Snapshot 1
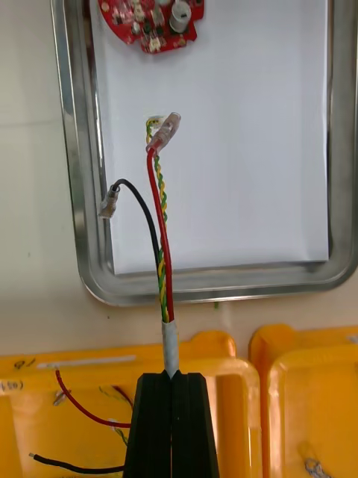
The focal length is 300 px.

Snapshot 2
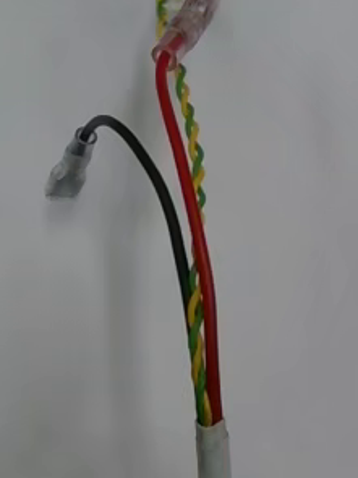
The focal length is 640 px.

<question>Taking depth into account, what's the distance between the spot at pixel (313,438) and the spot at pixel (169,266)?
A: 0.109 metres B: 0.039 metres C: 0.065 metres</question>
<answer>C</answer>
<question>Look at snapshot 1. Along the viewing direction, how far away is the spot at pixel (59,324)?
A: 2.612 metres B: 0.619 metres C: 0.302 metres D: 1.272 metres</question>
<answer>C</answer>
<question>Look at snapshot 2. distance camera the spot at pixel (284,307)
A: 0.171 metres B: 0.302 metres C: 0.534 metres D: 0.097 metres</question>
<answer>A</answer>
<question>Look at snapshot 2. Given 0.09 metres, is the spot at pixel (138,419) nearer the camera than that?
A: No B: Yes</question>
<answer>A</answer>
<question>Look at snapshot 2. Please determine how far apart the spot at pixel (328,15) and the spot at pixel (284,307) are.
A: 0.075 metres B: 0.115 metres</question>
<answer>A</answer>
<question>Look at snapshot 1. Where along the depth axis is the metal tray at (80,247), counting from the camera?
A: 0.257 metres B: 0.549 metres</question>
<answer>A</answer>
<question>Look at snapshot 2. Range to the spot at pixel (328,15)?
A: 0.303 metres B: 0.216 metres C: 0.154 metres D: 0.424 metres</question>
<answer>C</answer>
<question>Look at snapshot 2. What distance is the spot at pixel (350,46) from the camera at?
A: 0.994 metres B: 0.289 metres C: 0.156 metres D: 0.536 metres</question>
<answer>C</answer>
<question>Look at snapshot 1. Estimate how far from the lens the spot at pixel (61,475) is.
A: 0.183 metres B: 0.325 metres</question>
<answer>B</answer>
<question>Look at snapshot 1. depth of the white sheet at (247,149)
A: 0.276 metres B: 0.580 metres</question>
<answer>A</answer>
